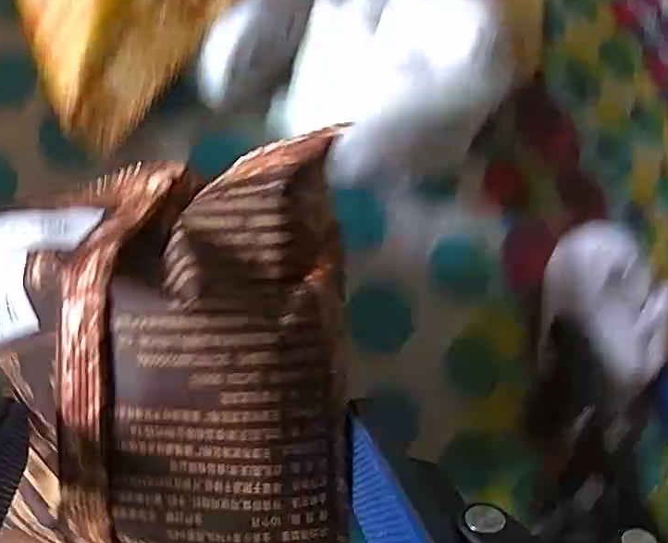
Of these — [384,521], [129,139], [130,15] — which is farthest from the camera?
[129,139]

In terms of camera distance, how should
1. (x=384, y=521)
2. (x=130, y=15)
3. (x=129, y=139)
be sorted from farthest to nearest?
(x=129, y=139), (x=130, y=15), (x=384, y=521)

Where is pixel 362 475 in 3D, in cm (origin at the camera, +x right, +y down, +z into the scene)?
(0.7, 3.9, 10.4)

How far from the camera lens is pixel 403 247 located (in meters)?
0.20

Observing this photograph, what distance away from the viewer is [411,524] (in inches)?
3.16

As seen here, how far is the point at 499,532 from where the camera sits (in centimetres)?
7.7

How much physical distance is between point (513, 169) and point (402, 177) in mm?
62

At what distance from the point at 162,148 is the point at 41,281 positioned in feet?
0.28

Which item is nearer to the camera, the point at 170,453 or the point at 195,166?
the point at 170,453

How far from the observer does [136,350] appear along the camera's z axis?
0.10 meters

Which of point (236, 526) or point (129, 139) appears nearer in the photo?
point (236, 526)

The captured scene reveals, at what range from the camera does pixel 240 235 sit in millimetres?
104

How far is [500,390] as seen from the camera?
7.97 inches

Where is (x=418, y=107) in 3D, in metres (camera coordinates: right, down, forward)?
(0.025, -0.044, 0.150)

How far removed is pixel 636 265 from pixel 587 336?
0.104 ft

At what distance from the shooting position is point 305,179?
0.11 m

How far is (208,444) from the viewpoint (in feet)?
0.33

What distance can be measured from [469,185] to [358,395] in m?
0.09

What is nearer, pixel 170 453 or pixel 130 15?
pixel 170 453

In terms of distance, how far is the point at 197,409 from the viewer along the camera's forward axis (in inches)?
3.96

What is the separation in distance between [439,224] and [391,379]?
0.06 metres

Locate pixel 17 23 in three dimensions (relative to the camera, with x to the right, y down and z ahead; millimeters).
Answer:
(-110, -92, 169)

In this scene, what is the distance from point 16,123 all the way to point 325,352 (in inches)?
5.35
